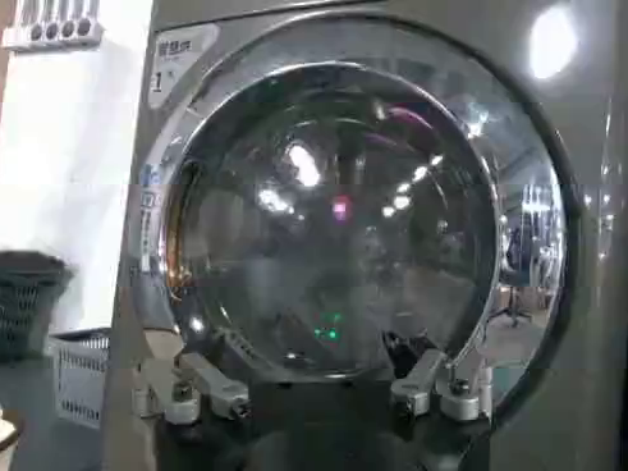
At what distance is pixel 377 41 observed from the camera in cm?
51.9

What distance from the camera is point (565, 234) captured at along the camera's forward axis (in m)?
0.453

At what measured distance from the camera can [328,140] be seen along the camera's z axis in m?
0.568

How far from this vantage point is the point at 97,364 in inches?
47.80

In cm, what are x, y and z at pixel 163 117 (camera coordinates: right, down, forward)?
(-21.9, -17.1, 59.1)

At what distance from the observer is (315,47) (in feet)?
1.767

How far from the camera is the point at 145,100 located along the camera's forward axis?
0.604m

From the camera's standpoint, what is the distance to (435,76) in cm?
50.2

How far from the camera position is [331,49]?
0.533 meters

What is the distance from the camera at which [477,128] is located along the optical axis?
48.8cm

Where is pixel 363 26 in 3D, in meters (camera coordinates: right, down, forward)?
(0.061, -0.259, 0.524)
